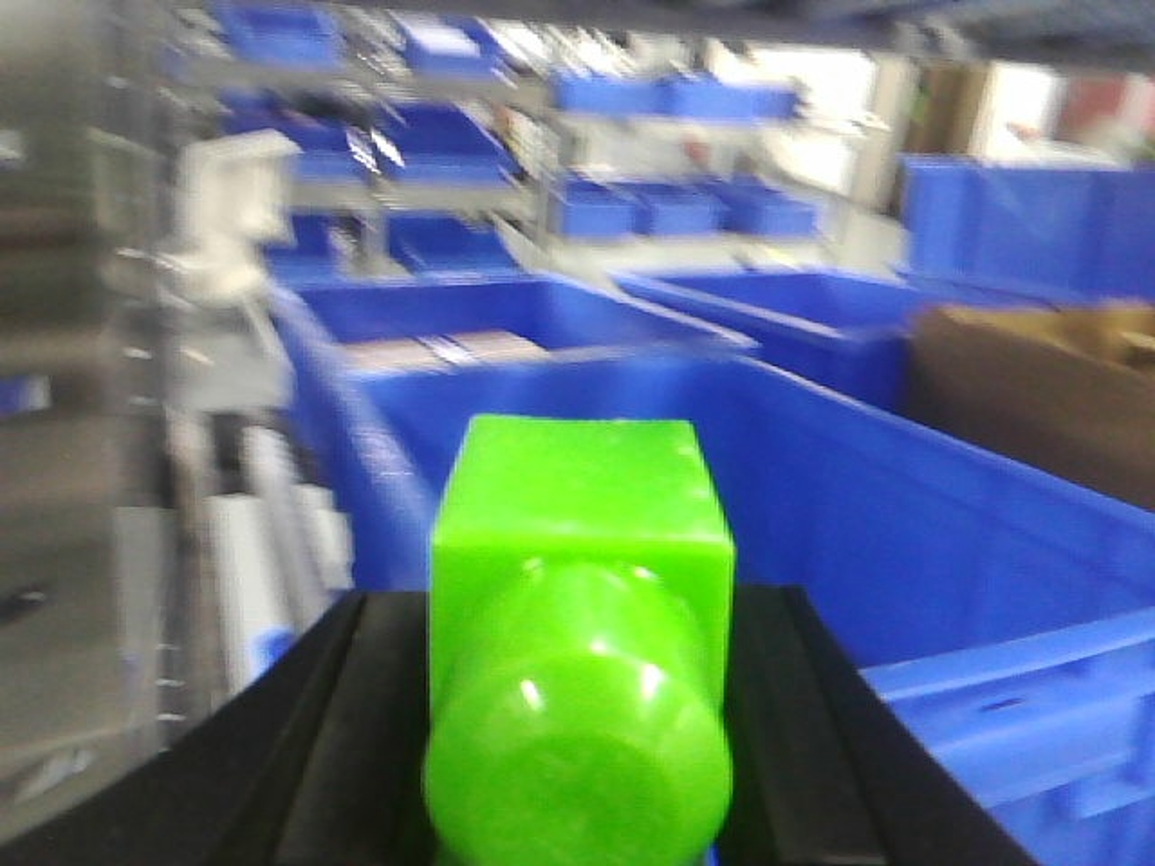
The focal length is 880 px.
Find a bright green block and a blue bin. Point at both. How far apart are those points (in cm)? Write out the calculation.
Bright green block: at (583, 549), depth ~ 9.2 cm
Blue bin: at (832, 347), depth ~ 78.9 cm
Gap across the image ~ 24.8 cm
Depth gap = 78.9 - 9.2 = 69.7 cm
Distance = sqrt(gap across the image**2 + depth gap**2) = sqrt(24.8**2 + 69.7**2) = 74.0 cm
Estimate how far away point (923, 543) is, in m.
0.517
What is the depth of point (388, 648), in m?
0.103
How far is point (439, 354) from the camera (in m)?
0.976
